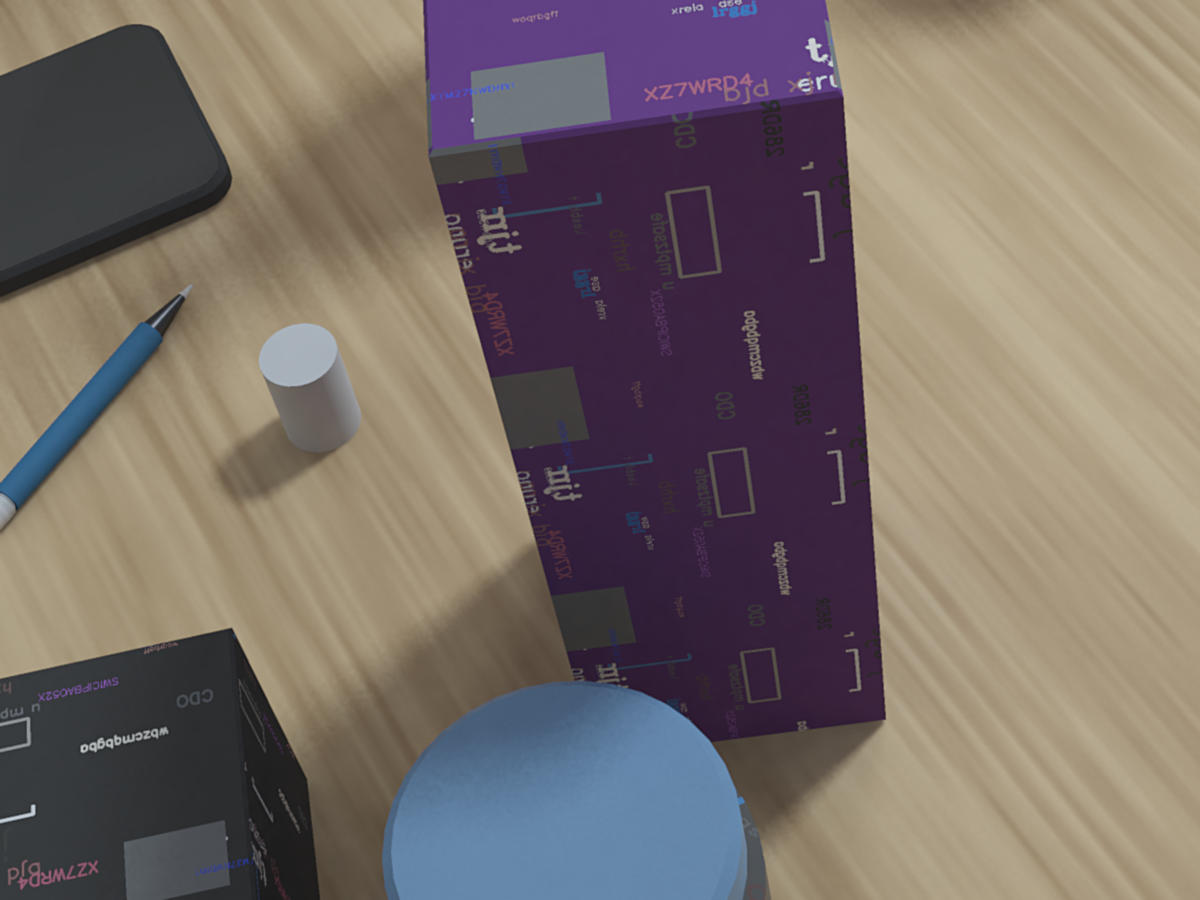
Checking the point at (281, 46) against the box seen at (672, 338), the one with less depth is the box seen at (672, 338).
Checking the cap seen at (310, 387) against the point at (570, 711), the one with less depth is the point at (570, 711).
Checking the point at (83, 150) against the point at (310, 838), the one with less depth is the point at (310, 838).
